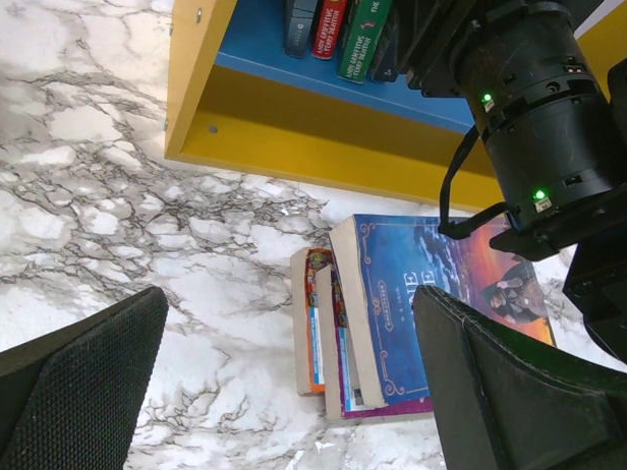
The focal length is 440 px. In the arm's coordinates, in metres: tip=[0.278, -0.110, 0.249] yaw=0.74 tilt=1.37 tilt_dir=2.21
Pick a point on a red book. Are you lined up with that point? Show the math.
Red book: at (332, 15)
Going straight down, the gripper lands at: (165, 391)
Offset right in the image ≈ 0.052 m
Offset up in the image ≈ 0.235 m
Image right, in the arm's axes = (cos(yaw), sin(yaw)) = (cos(0.74), sin(0.74)) = (0.738, 0.674)
Image up, in the arm's axes = (-sin(yaw), cos(yaw)) = (-0.674, 0.738)
Move = offset right × image right + offset up × image up = 0.052 × (0.738, 0.674) + 0.235 × (-0.674, 0.738) = (-0.120, 0.208) m
Target = tip + move = (0.278, -0.110) + (-0.120, 0.208) = (0.158, 0.098) m
Length of the move = √((-0.120)² + 0.208²) = 0.240 m
Lined up (within 0.02 m)? 0.240 ≥ 0.02, so no
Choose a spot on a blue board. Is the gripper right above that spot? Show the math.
Blue board: at (250, 54)
Going straight down, the gripper lands at: (165, 391)
Offset right in the image ≈ 0.006 m
Offset up in the image ≈ 0.216 m
Image right, in the arm's axes = (cos(yaw), sin(yaw)) = (cos(0.74), sin(0.74)) = (0.738, 0.674)
Image up, in the arm's axes = (-sin(yaw), cos(yaw)) = (-0.674, 0.738)
Move = offset right × image right + offset up × image up = 0.006 × (0.738, 0.674) + 0.216 × (-0.674, 0.738) = (-0.141, 0.163) m
Target = tip + move = (0.278, -0.110) + (-0.141, 0.163) = (0.137, 0.053) m
Length of the move = √((-0.141)² + 0.163²) = 0.216 m
Lined up (within 0.02 m)? 0.216 ≥ 0.02, so no
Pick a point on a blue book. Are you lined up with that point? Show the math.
Blue book: at (394, 255)
Going straight down, the gripper lands at: (165, 391)
Offset right in the image ≈ 0.150 m
Offset up in the image ≈ 0.101 m
Image right, in the arm's axes = (cos(yaw), sin(yaw)) = (cos(0.74), sin(0.74)) = (0.738, 0.674)
Image up, in the arm's axes = (-sin(yaw), cos(yaw)) = (-0.674, 0.738)
Move = offset right × image right + offset up × image up = 0.150 × (0.738, 0.674) + 0.101 × (-0.674, 0.738) = (0.043, 0.176) m
Target = tip + move = (0.278, -0.110) + (0.043, 0.176) = (0.321, 0.066) m
Length of the move = √(0.043² + 0.176²) = 0.181 m
Lined up (within 0.02 m)? 0.181 ≥ 0.02, so no
